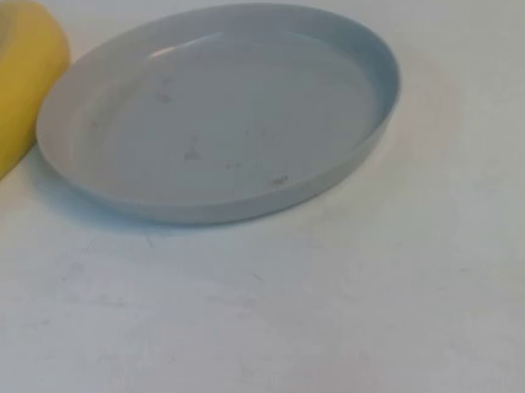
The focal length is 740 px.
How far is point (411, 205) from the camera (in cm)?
34.9
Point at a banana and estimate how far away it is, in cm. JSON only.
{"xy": [1, 97], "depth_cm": 39.5}
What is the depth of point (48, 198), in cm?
37.9
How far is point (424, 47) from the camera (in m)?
0.456
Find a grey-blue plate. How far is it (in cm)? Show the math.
Pixel: (223, 109)
Endpoints: (37, 141), (398, 89)
Apparent size = √((398 − 37)² + (141 − 89)²) = 365 px
Real size ≈ 18.9 cm
Distance = focal length × real size ÷ apparent size = 740 × 18.9 ÷ 365 = 38.3 cm
